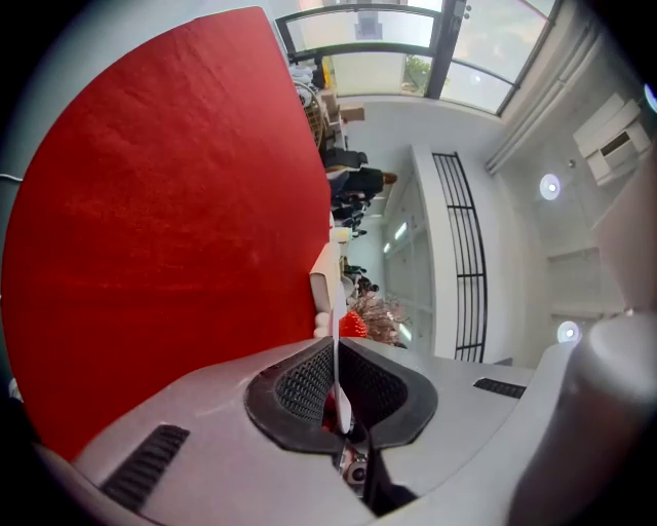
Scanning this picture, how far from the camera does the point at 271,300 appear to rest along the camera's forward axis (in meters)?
0.23

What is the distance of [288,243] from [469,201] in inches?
174.95

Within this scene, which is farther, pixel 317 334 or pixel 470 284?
pixel 470 284

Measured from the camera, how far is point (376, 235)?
577.1 cm

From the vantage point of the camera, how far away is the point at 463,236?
280.4 centimetres

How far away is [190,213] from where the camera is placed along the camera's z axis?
0.10 meters

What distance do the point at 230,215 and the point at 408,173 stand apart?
5356 millimetres

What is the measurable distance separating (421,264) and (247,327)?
420.7 cm

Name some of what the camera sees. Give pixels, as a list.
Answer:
- plate (336, 338)
- strawberry (353, 325)

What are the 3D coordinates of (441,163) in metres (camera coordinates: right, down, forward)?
(2.787, -2.491, 3.081)

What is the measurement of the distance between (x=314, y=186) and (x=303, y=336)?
0.43 meters

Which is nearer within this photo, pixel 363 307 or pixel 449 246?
pixel 363 307

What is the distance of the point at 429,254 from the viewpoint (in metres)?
2.90

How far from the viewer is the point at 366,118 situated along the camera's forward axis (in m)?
2.54

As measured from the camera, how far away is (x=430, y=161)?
2996 mm

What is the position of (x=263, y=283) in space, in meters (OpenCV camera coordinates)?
(-0.100, 0.031, 0.214)

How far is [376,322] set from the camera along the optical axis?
1.291 ft

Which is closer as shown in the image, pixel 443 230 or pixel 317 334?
pixel 317 334
